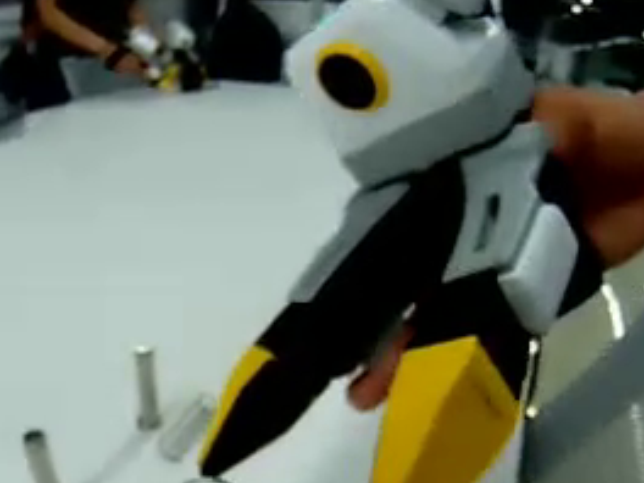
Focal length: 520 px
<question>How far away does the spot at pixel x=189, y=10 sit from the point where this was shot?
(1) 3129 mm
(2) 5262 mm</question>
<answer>1</answer>
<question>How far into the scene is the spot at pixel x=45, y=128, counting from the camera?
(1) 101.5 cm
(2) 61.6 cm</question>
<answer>1</answer>
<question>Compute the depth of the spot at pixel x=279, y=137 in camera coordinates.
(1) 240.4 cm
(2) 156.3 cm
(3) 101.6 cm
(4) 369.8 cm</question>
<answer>3</answer>
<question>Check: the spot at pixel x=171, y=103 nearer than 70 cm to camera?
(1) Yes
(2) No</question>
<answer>2</answer>
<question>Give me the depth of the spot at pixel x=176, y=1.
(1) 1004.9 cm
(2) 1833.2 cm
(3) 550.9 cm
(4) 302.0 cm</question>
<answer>4</answer>
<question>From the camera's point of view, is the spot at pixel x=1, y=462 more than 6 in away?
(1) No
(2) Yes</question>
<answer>2</answer>
